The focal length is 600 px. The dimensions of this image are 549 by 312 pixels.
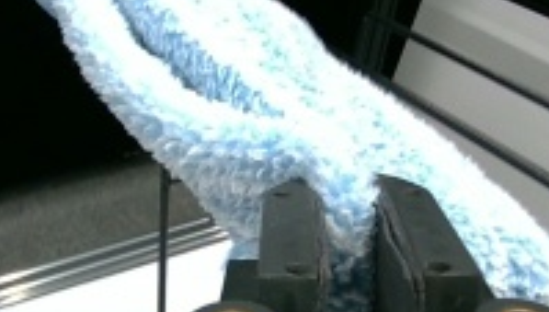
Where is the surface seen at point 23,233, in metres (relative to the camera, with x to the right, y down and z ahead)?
(-0.613, 0.190, 1.473)

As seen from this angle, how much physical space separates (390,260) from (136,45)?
0.105m

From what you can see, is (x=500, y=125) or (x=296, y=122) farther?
(x=500, y=125)

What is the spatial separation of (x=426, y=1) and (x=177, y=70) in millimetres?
1602

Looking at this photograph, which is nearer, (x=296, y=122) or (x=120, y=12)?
(x=296, y=122)

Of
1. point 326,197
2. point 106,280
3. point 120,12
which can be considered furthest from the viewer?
point 106,280

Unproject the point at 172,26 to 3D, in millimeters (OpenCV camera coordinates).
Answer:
(-26, -33, 157)

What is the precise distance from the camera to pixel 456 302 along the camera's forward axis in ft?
0.239

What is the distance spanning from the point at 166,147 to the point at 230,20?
43 mm

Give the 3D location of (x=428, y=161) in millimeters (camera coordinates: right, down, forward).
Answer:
(31, 1, 118)

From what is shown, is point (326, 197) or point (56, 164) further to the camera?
point (56, 164)

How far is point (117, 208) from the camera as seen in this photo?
159.7cm

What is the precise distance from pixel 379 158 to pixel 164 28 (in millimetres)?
72

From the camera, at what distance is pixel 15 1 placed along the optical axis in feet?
3.979

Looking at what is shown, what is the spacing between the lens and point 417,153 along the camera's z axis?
120mm

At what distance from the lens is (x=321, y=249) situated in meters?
0.082

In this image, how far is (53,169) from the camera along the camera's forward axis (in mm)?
1526

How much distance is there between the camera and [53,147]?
148.1 centimetres

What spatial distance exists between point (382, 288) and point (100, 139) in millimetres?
1536

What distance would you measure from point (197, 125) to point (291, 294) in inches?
2.67

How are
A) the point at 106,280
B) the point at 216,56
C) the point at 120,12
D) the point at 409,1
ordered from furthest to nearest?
the point at 409,1 > the point at 106,280 > the point at 120,12 > the point at 216,56

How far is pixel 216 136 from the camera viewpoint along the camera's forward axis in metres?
0.128

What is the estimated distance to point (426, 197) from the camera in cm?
9.7
